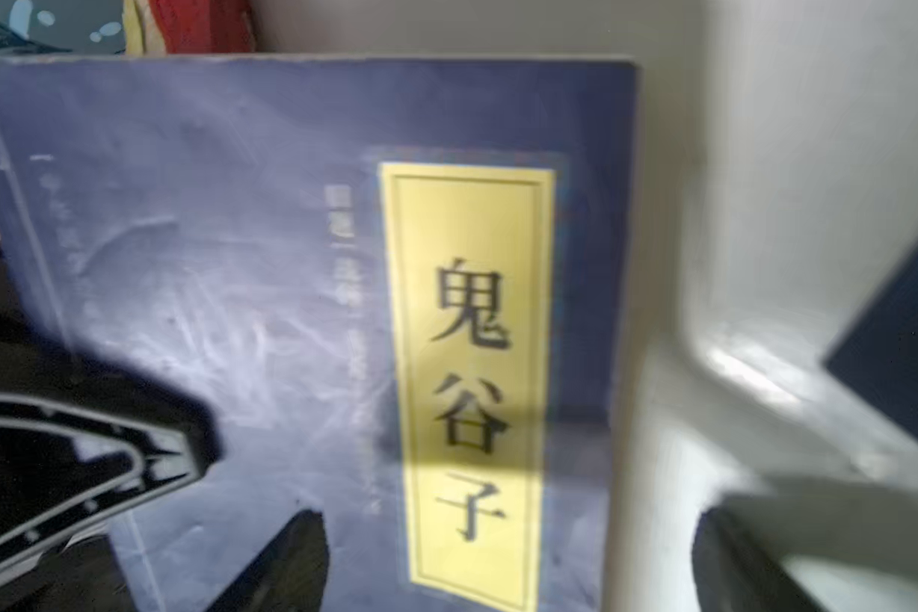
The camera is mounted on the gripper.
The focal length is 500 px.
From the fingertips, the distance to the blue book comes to 6.2 cm.
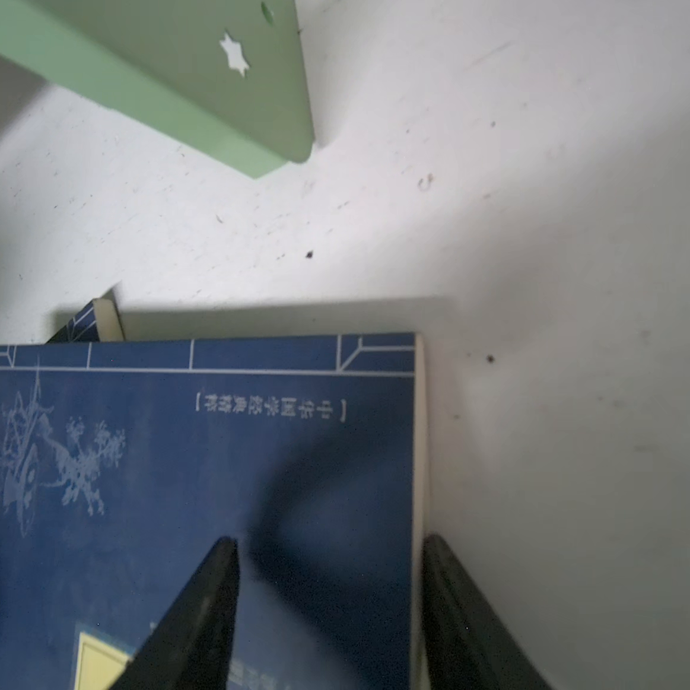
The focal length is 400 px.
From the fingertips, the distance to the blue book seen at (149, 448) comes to 6.3 cm.
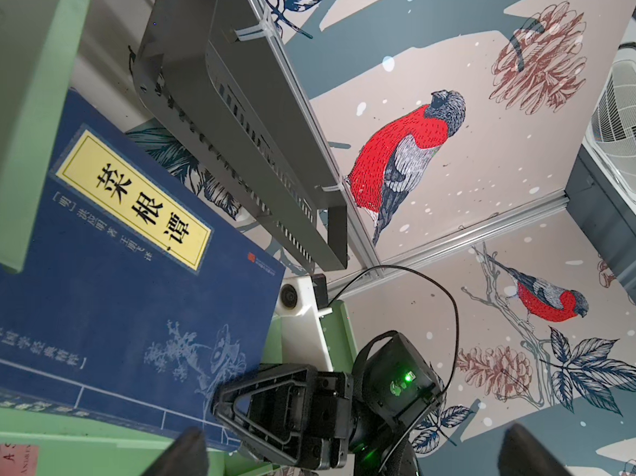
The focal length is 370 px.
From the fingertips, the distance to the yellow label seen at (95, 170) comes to 19.7 cm.
